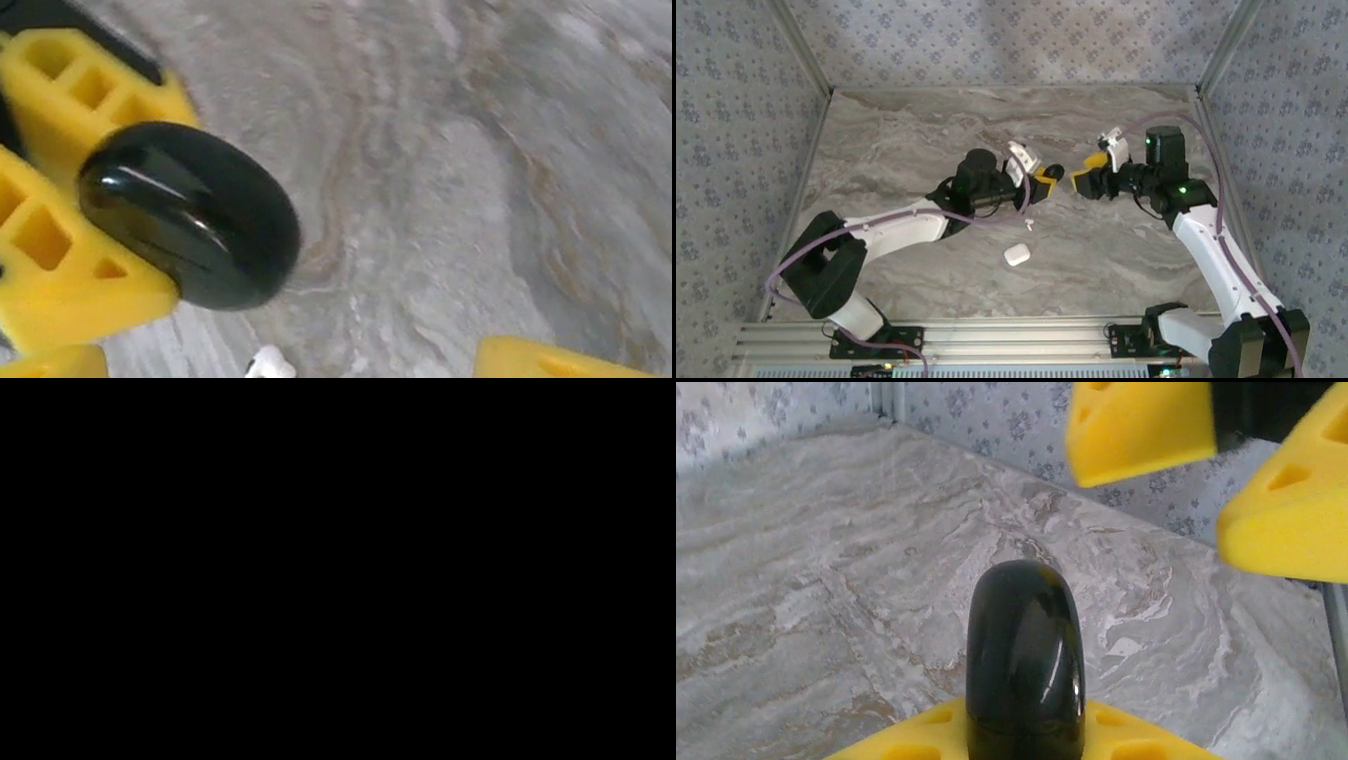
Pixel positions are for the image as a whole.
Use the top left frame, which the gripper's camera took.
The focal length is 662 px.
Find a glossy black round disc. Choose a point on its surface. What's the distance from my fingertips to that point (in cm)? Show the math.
Where the fingertips would meet: pixel (292, 372), depth ~ 9.4 cm
Glossy black round disc: pixel (195, 211), depth ~ 12.5 cm
Forward = object depth - fingertip depth = 12.5 - 9.4 = 3.1 cm
Right of the fingertips ~ -1.8 cm
Down from the fingertips ~ -1.9 cm
Distance = sqrt(forward**2 + right**2 + down**2) = sqrt(3.1**2 + (-1.8)**2 + (-1.9)**2) = 4.1 cm
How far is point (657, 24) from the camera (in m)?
0.390
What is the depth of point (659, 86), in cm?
36.7
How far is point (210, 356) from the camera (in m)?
0.346
